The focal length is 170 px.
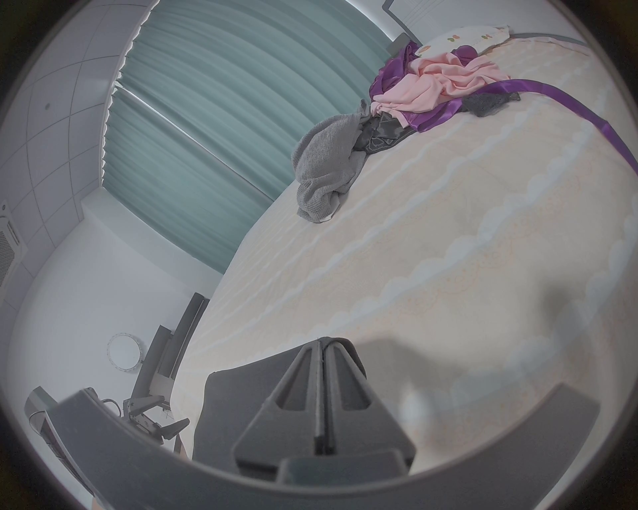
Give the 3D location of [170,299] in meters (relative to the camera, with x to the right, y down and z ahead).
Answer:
(-2.092, 0.624, 1.917)

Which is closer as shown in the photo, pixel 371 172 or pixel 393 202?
pixel 393 202

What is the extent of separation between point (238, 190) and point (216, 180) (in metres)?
0.26

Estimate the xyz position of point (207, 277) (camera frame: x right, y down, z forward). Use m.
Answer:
(-1.683, 0.328, 2.314)

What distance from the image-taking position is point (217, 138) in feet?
3.96

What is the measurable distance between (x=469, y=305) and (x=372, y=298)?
6.9cm

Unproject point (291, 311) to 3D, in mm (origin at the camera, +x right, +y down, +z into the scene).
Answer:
(-34, 70, 209)

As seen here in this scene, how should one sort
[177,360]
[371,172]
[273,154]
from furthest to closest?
[177,360], [273,154], [371,172]

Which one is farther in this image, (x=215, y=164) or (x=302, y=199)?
(x=215, y=164)

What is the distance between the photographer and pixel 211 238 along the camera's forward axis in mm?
2045

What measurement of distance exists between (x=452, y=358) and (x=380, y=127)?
1.214 feet

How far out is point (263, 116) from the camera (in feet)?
3.62

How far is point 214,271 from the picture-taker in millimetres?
2430

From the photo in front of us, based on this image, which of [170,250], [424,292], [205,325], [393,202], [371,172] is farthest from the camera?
[170,250]

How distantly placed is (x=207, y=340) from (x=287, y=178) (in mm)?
1409

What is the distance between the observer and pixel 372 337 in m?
0.11

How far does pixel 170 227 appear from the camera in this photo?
1.91 metres

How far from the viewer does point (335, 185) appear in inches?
10.95

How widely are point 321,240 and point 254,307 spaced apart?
0.615 feet

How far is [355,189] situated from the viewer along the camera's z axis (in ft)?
0.90

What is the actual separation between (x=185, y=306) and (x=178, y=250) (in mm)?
823

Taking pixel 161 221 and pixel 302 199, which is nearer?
pixel 302 199

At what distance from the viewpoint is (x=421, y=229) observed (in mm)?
129
